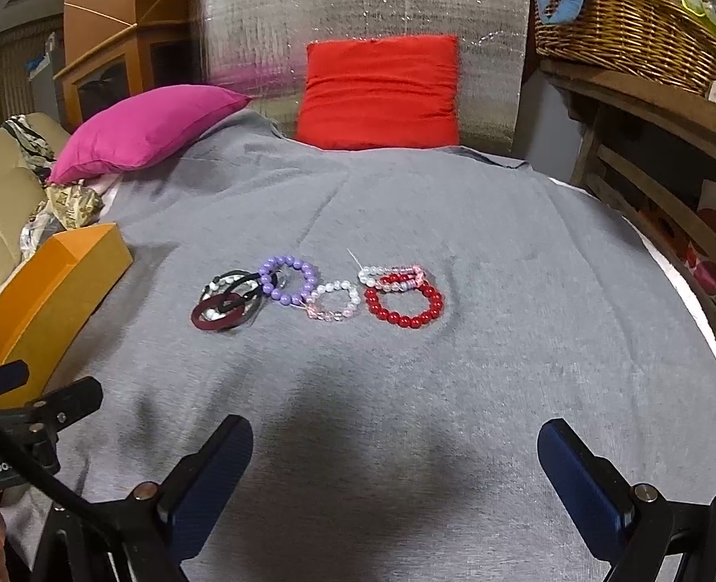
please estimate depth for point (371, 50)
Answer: ~753 millimeters.
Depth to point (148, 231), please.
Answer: ~461 millimeters.
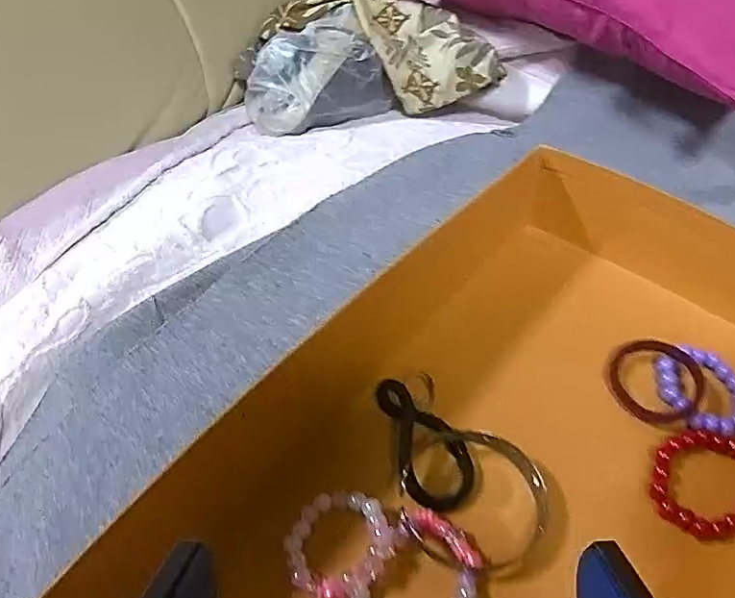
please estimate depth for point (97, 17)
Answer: ~455 millimeters.
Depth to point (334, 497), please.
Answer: ~230 millimeters.
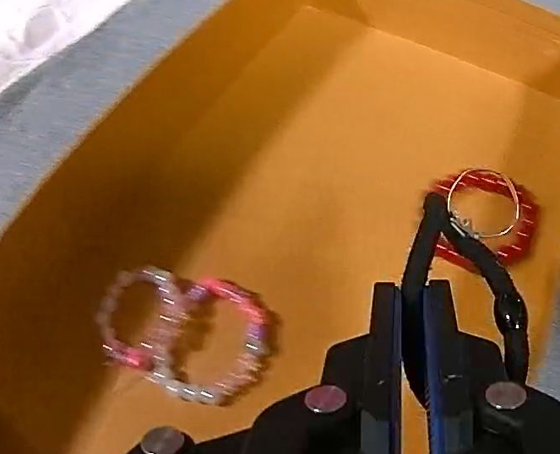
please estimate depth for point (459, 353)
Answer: ~91 millimeters.
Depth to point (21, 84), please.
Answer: ~311 millimeters.
